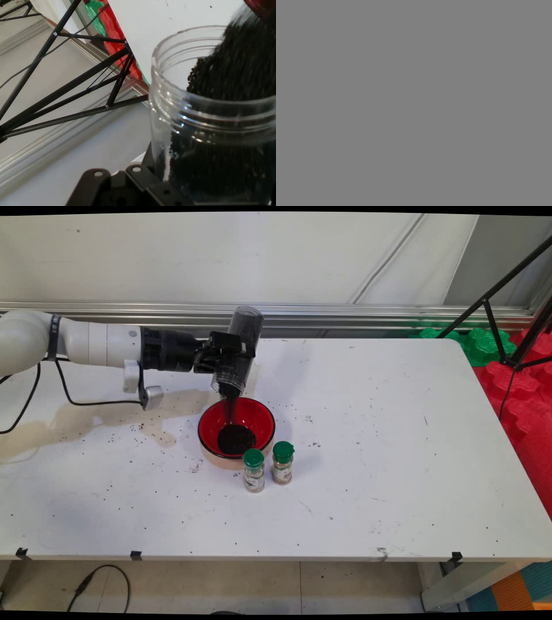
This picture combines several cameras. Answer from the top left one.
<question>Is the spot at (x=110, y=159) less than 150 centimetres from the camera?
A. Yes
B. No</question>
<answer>A</answer>
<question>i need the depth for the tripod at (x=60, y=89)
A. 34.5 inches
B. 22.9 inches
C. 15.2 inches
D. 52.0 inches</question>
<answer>A</answer>
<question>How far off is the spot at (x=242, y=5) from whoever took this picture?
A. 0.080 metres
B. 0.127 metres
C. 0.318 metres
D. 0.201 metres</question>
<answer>C</answer>
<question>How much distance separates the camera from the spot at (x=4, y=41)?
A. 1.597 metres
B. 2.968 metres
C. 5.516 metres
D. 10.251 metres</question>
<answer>B</answer>
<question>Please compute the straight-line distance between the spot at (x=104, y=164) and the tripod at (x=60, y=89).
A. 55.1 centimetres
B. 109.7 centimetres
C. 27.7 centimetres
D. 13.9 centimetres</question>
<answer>C</answer>
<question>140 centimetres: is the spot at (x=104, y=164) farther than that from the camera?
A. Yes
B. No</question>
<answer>B</answer>
